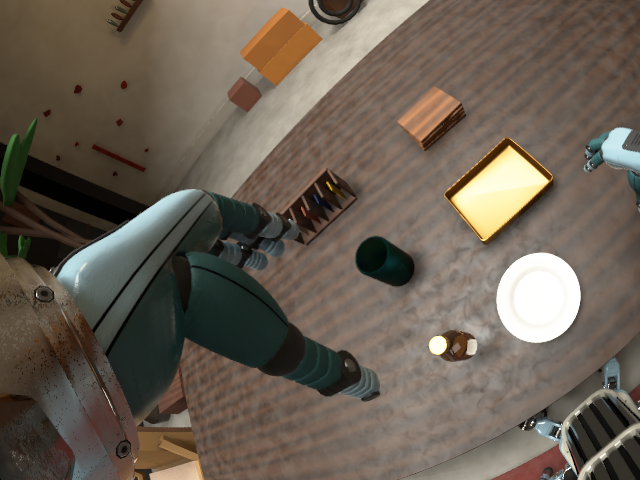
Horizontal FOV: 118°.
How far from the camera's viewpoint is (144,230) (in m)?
0.074

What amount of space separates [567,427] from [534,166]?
84.6 cm

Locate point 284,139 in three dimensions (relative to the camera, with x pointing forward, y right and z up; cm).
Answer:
(128.4, -15.2, 43.1)

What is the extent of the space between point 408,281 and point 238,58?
385.3 centimetres

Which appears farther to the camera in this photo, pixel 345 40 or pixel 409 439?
pixel 345 40

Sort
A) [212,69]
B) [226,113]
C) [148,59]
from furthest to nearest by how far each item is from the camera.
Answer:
[226,113]
[212,69]
[148,59]

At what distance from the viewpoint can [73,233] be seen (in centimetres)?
201.5

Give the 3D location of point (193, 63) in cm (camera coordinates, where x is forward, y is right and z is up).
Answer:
(326.3, -159.1, 222.0)

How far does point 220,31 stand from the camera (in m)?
3.086

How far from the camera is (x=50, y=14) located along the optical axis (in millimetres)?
1944

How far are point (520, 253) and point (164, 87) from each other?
4188 mm

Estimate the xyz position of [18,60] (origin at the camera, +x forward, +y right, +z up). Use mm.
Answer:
(2077, -3745, 2230)

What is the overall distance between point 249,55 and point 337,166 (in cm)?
274.8

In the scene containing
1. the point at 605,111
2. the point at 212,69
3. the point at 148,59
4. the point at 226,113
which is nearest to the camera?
the point at 605,111

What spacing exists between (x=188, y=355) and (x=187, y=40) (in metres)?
3.575

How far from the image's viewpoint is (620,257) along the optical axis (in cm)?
40.7

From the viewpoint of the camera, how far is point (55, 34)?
84.86 inches

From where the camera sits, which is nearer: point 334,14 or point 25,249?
point 25,249

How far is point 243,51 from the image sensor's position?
10.021ft

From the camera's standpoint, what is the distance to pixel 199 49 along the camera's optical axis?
3159 mm

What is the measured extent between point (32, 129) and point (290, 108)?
233.1 cm

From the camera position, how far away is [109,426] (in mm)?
37

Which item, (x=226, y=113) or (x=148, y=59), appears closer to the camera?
(x=148, y=59)
